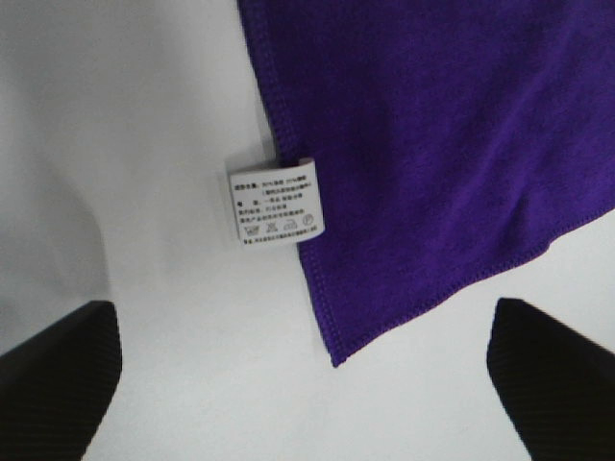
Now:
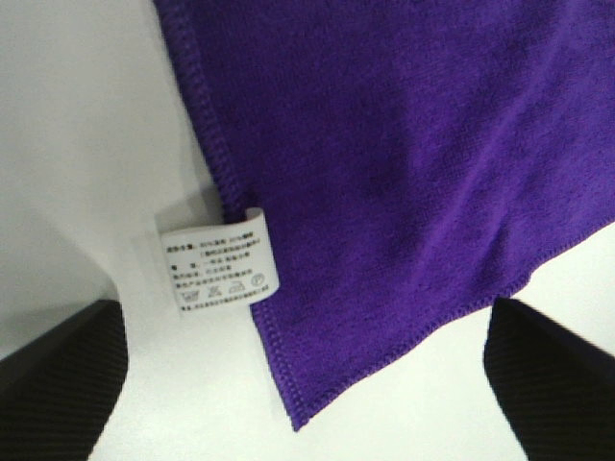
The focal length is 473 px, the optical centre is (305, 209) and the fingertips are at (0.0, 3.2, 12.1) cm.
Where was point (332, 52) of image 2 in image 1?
[373, 26]
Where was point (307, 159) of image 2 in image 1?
[351, 119]
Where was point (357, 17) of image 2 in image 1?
out of view
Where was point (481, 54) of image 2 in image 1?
[502, 35]
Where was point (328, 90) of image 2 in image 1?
[369, 59]
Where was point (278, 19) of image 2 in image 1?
out of view
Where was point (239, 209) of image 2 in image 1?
[294, 158]
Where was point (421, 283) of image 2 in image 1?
[448, 242]
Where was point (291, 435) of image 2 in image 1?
[329, 372]
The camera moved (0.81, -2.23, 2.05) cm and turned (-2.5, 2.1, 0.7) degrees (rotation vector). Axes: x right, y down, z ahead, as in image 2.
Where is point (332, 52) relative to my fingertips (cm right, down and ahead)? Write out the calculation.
Same point in image 1: (373, 26)
Lens distortion: small
Corrected for the turn = (373, 26) rotated by (2.5, -2.1, -0.7) degrees = (354, 2)
Parallax in y = 2 - 52 = -50 px
Pixels from centre = 2 - 209 = -207 px
Depth = (focal length * move down - pixels from centre * move ahead) / parallax = (473 * (-2.23) - (-207) * 2.05) / (-50) = (-1054.79 - (-424.35)) / (-50) = -630.44 / (-50) = 12.6 cm
Right of the camera = (x - centre x) * depth / focal length = (332 - 305) * 12.6 / 473 = 0.7 cm
Down from the camera = (y - centre y) * depth / focal length = (52 - 209) * 12.6 / 473 = -4.2 cm
From the fingertips = (right, down, depth) - fingertips = (0.7, -4.2, 12.6) - (0.0, 3.2, 12.1) = (0.7, -7.4, 0.5) cm
Between the fingers? no
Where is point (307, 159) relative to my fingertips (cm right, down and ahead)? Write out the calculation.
Same point in image 1: (351, 119)
Lens distortion: small
Corrected for the turn = (351, 119) rotated by (2.5, -2.1, -0.7) degrees = (333, 97)
Parallax in y = 97 - 159 = -62 px
Pixels from centre = 97 - 209 = -112 px
Depth = (focal length * move down - pixels from centre * move ahead) / parallax = (473 * (-2.23) - (-112) * 2.05) / (-62) = (-1054.79 - (-229.6)) / (-62) = -825.19 / (-62) = 13.3 cm
Right of the camera = (x - centre x) * depth / focal length = (307 - 305) * 13.3 / 473 = 0.1 cm
Down from the camera = (y - centre y) * depth / focal length = (159 - 209) * 13.3 / 473 = -1.4 cm
From the fingertips = (right, down, depth) - fingertips = (0.1, -1.4, 13.3) - (0.0, 3.2, 12.1) = (0.1, -4.6, 1.2) cm
Between the fingers? no
